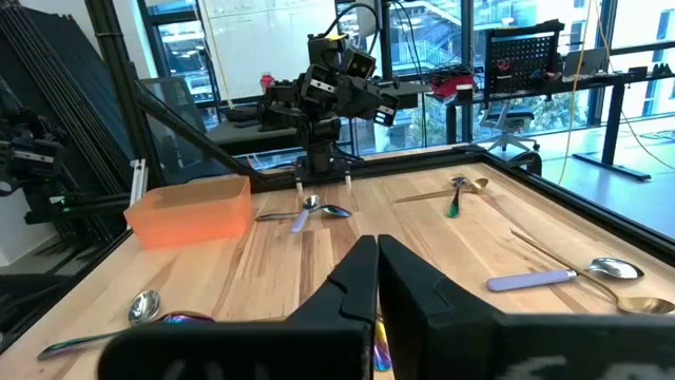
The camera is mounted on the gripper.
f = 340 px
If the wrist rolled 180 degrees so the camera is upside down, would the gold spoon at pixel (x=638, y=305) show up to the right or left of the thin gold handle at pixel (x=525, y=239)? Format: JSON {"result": "left"}
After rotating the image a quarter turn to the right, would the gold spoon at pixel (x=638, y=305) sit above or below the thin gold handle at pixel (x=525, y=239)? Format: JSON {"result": "below"}
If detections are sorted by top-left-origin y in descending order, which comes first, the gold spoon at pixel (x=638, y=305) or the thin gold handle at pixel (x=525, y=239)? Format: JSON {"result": "the gold spoon"}
